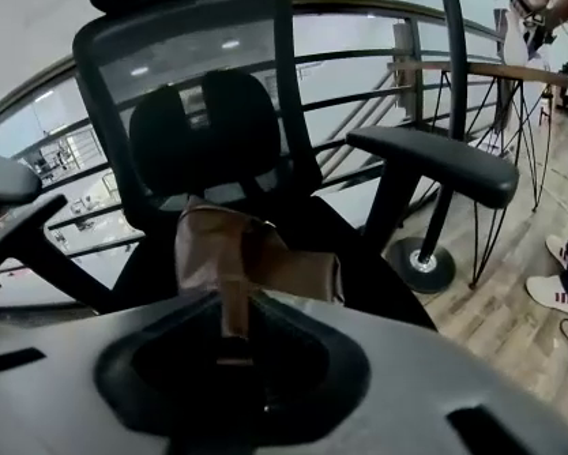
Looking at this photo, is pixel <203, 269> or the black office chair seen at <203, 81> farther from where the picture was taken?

It's the black office chair seen at <203, 81>.

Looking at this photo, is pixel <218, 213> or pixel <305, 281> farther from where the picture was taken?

It's pixel <218, 213>.

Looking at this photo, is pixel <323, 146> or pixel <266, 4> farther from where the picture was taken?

It's pixel <323, 146>.

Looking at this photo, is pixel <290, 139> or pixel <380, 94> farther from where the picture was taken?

It's pixel <380, 94>.

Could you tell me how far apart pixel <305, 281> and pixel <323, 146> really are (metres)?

I'd say 0.687 m.

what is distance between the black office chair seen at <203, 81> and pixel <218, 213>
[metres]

approx 0.273 m

